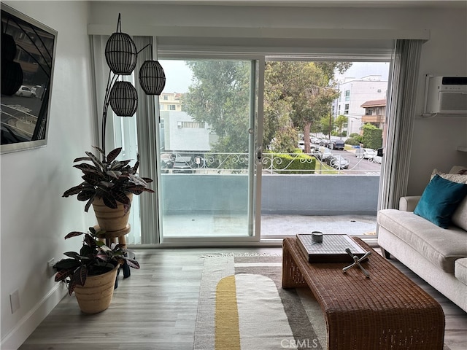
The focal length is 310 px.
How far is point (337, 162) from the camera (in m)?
5.180
